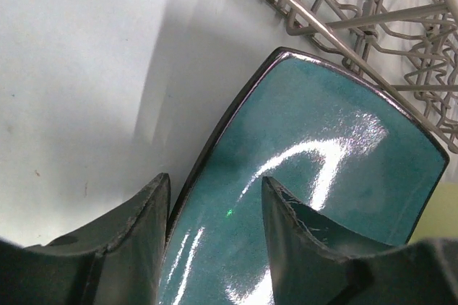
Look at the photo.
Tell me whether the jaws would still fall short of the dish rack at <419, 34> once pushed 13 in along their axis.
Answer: no
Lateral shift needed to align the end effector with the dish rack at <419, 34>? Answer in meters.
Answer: right 0.19
